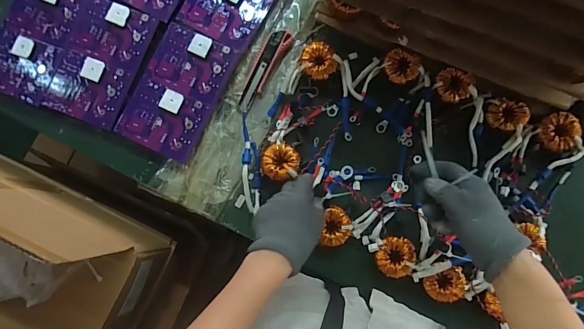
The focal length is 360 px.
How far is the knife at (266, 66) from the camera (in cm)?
58.3
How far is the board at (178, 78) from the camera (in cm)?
56.7
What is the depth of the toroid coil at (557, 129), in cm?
52.8
